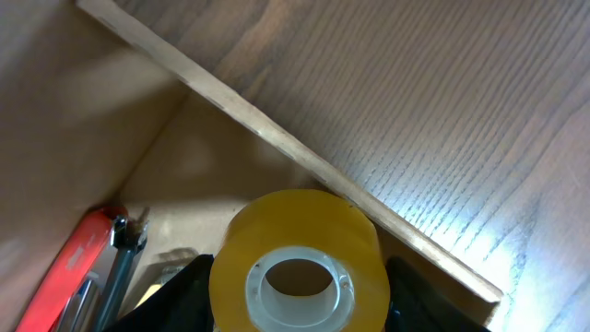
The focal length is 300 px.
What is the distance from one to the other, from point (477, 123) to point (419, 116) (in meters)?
0.036

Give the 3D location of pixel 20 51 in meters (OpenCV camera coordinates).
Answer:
(-0.063, -0.026, 0.067)

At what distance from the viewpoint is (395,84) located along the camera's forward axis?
0.571 ft

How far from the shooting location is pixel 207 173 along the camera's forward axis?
0.549 feet

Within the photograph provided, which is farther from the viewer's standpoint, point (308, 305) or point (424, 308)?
point (308, 305)

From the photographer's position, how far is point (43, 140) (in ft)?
0.291

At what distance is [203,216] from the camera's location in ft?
0.551

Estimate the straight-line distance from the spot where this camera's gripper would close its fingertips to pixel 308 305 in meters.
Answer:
0.011

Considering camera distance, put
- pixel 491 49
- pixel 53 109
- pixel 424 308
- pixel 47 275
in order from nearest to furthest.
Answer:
pixel 424 308
pixel 53 109
pixel 47 275
pixel 491 49

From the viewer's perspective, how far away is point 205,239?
0.169m

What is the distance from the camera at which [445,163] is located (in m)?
0.178

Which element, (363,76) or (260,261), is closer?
(260,261)

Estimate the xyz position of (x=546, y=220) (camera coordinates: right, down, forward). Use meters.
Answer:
(0.155, 0.034, 0.185)

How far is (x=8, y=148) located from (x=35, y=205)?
0.034m

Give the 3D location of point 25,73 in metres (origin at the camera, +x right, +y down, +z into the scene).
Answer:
(-0.066, -0.022, 0.071)

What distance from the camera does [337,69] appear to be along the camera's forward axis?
0.561 feet

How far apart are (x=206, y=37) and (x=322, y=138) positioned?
8.6cm

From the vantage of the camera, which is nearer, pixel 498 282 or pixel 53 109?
pixel 53 109

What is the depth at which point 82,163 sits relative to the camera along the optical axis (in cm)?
11.4

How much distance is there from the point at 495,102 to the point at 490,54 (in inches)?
1.13

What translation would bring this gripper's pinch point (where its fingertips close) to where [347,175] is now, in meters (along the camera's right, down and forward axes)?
(0.030, -0.028, 0.079)

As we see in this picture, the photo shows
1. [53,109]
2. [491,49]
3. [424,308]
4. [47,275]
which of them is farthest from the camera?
[491,49]

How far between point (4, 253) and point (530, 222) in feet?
0.860

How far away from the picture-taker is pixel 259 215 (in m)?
0.083

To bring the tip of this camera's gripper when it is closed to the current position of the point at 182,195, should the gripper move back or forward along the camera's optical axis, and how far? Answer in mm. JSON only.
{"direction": "forward", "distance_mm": 72}

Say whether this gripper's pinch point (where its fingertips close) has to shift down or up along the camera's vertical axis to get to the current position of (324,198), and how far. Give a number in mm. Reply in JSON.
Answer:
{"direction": "up", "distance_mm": 24}
